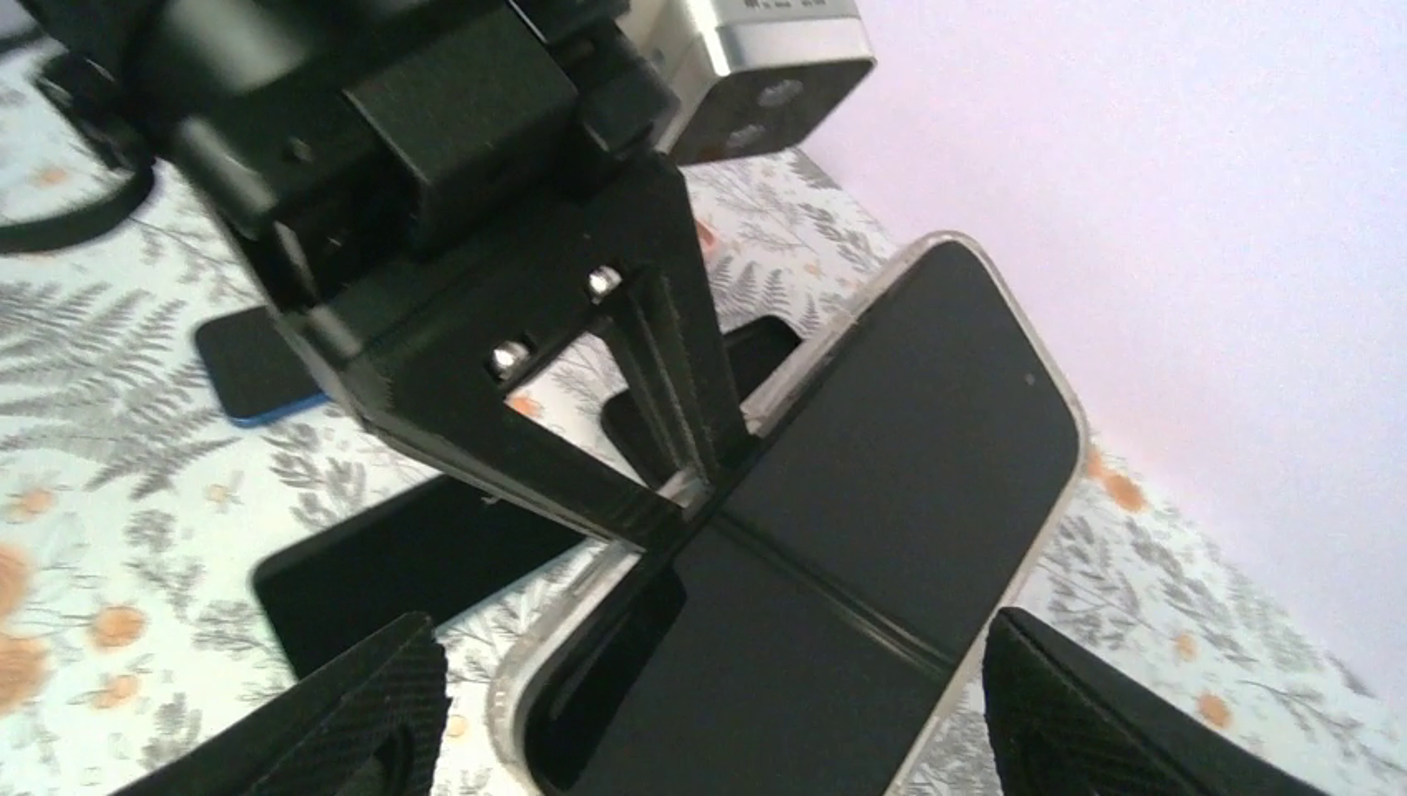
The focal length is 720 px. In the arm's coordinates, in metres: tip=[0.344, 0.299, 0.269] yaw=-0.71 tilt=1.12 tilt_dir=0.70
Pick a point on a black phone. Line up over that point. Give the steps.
Black phone: pixel (437, 548)
Going straight down, the gripper lands at: (673, 706)
Gap right in the picture ≈ -0.067 m
Gap up in the picture ≈ 0.119 m
Picture right, in the arm's axes = (cos(yaw), sin(yaw)) = (cos(-0.71), sin(-0.71)) = (0.758, -0.652)
Picture up, in the arm's axes = (-sin(yaw), cos(yaw)) = (0.652, 0.758)
Move = gap right × picture right + gap up × picture up = -0.067 × (0.758, -0.652) + 0.119 × (0.652, 0.758) = (0.027, 0.134) m
Target = tip + move = (0.344, 0.299) + (0.027, 0.134) = (0.371, 0.433) m
Length of the move = √(0.027² + 0.134²) = 0.137 m
Lined up before moving (within 0.02 m)? 0.137 ≥ 0.02, so no
